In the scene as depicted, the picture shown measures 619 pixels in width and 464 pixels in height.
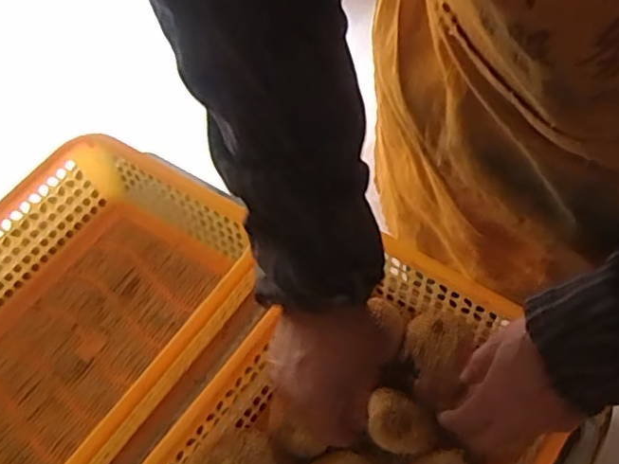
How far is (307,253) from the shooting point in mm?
381

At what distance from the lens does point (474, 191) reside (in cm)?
47.0

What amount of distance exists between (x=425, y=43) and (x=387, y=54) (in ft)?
0.161

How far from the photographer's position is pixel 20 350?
2.071ft

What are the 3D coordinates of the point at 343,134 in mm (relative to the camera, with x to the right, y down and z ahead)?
(24, -60, 382)

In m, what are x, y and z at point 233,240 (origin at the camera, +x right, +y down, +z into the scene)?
(-0.076, 0.011, 0.614)

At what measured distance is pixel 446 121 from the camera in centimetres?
45.3

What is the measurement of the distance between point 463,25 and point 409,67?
0.337 ft

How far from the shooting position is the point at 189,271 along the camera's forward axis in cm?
65.1

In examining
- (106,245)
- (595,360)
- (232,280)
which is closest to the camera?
(595,360)

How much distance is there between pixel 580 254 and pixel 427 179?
15.9 cm

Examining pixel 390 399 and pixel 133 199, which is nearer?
pixel 390 399

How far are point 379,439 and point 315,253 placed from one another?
194 millimetres

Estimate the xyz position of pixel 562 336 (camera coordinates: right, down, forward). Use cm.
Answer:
(16.1, 6.7, 35.0)

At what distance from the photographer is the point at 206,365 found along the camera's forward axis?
59.0 centimetres

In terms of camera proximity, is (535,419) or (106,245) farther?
(106,245)

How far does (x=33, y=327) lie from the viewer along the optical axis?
0.648 meters

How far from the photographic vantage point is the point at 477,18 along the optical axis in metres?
0.341

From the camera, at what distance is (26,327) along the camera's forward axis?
64.8 centimetres

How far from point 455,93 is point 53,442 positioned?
1.595ft

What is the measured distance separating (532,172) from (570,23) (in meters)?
0.147

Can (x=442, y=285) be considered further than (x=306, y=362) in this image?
Yes

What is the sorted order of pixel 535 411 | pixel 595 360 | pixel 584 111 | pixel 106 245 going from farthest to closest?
pixel 106 245, pixel 535 411, pixel 595 360, pixel 584 111
